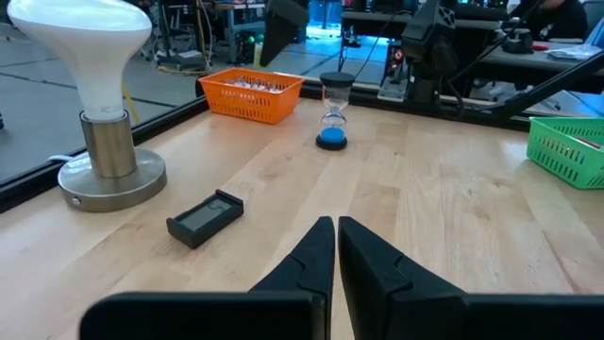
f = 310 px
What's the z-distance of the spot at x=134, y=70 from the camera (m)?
3.801 m
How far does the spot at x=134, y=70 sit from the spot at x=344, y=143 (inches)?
165.4 in
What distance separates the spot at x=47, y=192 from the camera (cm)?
31.0 cm
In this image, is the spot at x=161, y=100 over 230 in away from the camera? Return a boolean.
false
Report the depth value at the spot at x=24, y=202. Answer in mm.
293 mm
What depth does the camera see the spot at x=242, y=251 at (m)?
0.254 m
